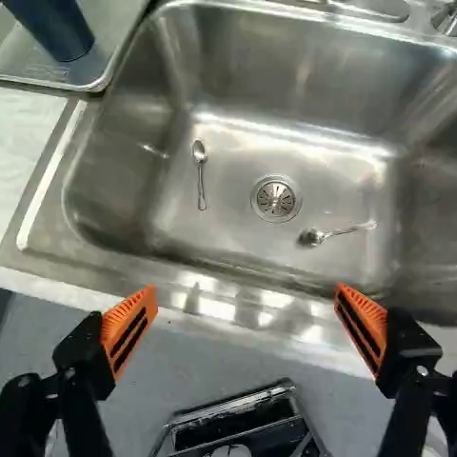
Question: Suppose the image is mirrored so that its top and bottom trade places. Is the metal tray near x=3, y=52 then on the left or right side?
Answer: Left

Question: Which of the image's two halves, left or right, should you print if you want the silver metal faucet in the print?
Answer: Right

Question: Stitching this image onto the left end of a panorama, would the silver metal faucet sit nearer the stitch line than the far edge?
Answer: Yes

